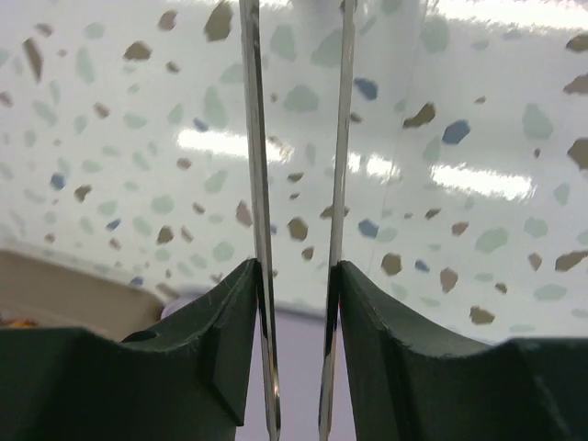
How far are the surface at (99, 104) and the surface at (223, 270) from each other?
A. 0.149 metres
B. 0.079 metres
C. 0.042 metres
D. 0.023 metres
A
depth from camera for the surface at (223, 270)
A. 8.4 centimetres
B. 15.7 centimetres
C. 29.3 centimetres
C
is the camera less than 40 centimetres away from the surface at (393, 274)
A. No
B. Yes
B
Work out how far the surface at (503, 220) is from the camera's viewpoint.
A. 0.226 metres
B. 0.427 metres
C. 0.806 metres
A
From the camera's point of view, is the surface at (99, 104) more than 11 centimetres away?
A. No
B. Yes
B
